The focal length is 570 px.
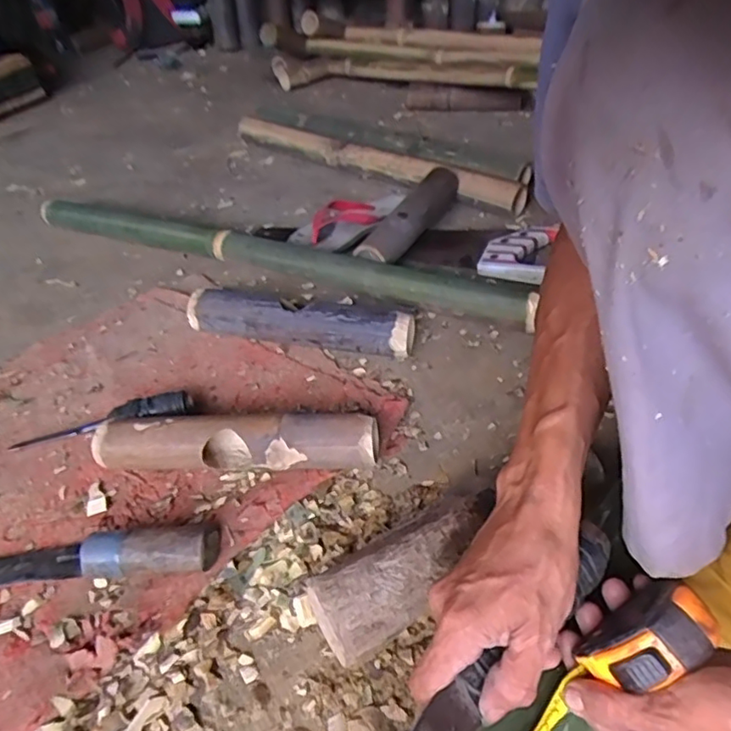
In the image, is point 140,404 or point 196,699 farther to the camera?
point 140,404

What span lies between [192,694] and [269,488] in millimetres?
177

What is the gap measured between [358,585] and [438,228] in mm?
598

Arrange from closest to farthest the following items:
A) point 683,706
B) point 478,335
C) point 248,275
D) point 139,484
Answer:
point 683,706 → point 139,484 → point 478,335 → point 248,275

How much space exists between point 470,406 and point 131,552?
1.164ft

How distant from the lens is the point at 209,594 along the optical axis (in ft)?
1.58

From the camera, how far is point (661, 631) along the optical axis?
295 millimetres

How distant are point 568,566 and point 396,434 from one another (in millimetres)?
299

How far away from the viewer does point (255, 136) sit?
112.8cm

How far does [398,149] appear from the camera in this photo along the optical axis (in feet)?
3.10

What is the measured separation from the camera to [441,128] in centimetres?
108.2

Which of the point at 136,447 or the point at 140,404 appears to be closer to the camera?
the point at 136,447

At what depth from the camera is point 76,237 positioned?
96.2 cm

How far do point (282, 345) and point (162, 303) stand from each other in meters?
0.22

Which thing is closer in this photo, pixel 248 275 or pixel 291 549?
pixel 291 549

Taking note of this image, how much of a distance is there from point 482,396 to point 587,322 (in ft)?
0.92

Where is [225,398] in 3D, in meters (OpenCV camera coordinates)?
(-0.157, 0.038, 0.643)

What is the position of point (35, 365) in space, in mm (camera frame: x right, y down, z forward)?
(-421, 1, 731)

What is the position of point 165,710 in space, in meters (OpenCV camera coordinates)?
(-0.146, 0.252, 0.418)

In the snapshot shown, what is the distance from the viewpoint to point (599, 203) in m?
0.18

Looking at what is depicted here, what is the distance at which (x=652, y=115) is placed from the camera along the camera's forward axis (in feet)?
0.51

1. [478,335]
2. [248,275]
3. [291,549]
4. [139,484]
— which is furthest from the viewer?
[248,275]

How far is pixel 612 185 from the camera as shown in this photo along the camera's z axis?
6.82 inches
